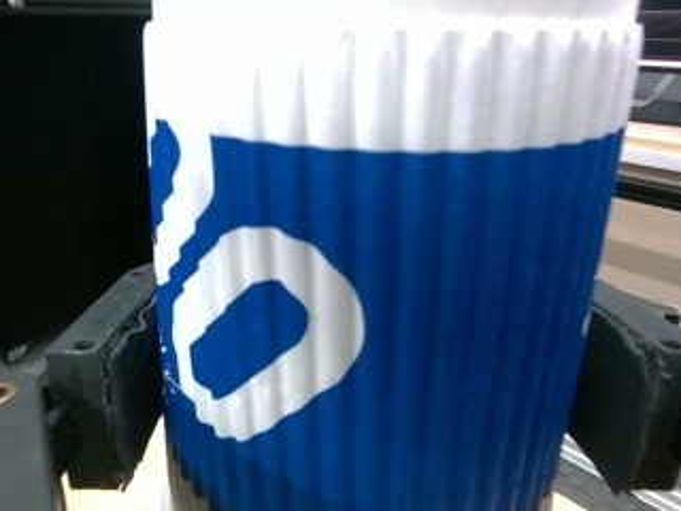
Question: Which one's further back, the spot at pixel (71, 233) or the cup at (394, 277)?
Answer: The spot at pixel (71, 233)

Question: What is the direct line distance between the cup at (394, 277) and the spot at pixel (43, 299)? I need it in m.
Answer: 1.35 m

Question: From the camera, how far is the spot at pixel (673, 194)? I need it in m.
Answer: 0.92 m

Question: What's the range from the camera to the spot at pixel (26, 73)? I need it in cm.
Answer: 93 cm

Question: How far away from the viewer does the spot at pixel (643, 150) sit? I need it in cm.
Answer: 114 cm

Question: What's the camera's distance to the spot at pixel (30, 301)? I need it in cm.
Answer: 113 cm

